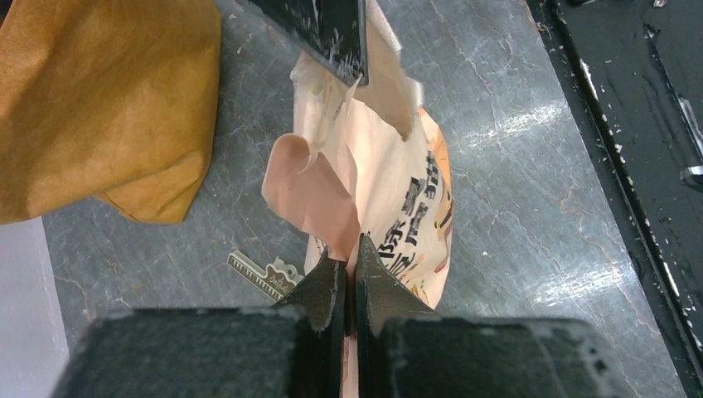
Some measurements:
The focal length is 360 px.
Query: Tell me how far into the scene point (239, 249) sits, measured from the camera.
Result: 43.9 centimeters.
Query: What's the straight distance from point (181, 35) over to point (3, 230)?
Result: 44.6 centimeters.
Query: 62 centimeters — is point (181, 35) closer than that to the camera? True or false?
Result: True.
